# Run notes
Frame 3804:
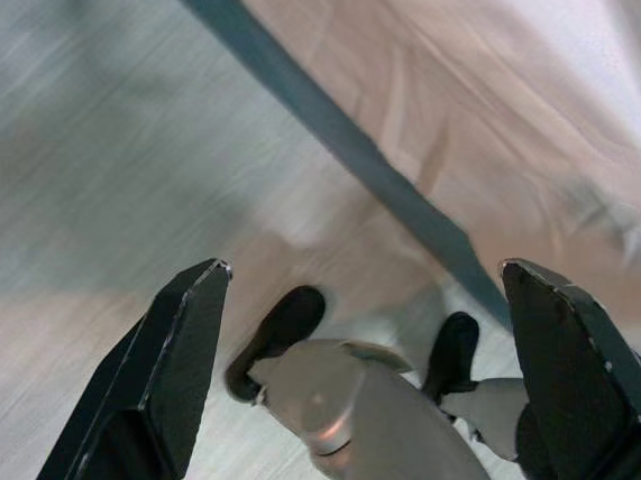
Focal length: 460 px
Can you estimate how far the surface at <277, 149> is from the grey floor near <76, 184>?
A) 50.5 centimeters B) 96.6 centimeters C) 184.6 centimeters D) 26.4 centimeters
D
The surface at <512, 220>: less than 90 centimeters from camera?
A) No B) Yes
B
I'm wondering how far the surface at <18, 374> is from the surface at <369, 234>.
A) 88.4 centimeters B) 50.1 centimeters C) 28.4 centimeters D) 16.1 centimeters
B
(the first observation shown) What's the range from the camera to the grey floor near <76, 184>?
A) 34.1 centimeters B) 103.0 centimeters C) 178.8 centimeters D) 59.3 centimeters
D
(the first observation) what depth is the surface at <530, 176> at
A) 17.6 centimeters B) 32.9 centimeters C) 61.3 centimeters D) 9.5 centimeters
B
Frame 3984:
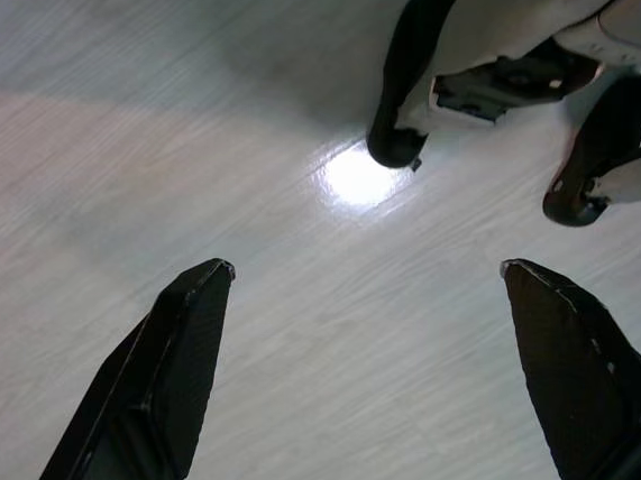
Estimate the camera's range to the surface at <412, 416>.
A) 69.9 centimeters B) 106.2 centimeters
A
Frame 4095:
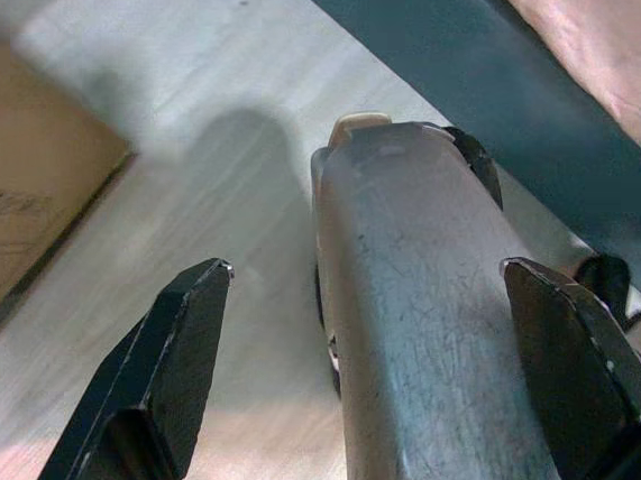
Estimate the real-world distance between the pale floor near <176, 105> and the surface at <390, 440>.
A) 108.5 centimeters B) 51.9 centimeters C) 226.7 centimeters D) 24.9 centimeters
B
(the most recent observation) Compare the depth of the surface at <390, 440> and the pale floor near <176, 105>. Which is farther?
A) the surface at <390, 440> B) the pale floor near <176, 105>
B
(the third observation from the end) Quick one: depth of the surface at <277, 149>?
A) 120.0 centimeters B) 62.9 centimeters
B
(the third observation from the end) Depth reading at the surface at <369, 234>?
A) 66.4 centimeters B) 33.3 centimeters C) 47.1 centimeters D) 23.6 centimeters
A
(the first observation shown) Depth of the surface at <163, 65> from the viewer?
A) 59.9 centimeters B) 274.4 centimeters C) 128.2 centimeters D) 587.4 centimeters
A
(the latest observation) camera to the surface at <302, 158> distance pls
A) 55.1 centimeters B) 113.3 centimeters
A
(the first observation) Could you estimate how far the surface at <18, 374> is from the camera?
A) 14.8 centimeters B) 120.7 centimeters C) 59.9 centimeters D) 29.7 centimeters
C
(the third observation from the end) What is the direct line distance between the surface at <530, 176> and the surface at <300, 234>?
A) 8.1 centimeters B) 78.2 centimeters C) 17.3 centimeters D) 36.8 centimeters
D
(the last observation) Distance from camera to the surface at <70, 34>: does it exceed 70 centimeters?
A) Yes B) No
B
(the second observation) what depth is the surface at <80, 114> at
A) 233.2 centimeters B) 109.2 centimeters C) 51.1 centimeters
C
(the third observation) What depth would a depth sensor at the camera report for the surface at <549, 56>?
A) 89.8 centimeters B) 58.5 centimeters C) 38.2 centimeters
C
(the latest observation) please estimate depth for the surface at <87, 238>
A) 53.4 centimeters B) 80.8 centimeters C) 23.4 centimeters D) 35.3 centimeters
A
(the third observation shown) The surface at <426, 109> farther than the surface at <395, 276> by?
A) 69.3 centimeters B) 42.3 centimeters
B
